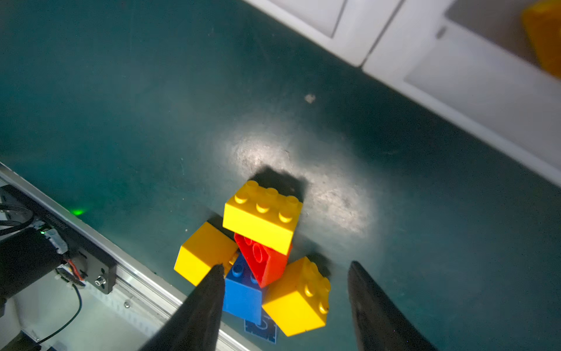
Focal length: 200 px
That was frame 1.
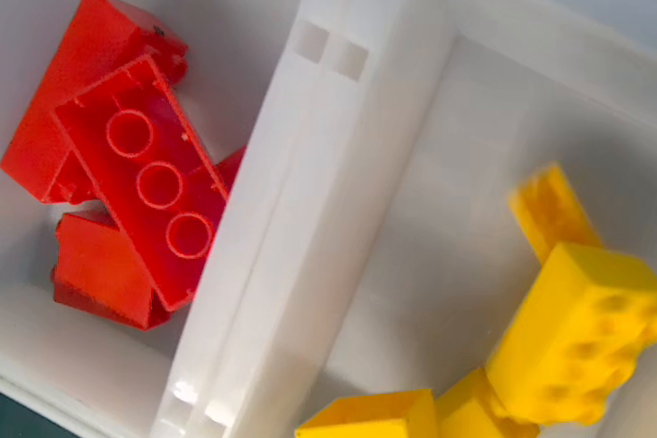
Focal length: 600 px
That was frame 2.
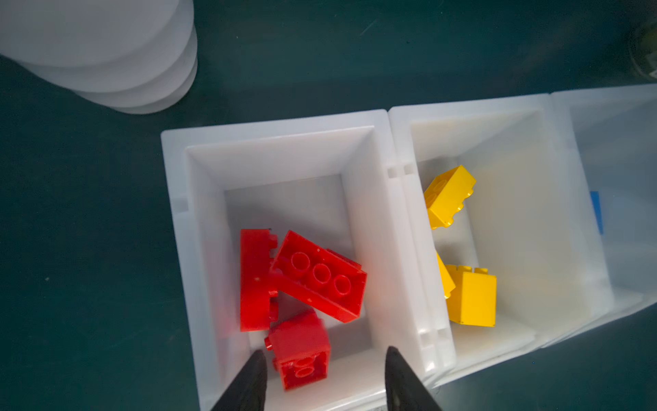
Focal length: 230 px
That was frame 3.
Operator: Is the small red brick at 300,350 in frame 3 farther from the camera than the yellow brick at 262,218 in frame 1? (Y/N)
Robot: Y
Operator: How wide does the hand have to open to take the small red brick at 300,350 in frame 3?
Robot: approximately 1.5 inches
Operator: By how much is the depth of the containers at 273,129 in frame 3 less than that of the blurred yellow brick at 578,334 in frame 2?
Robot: 1.3 inches
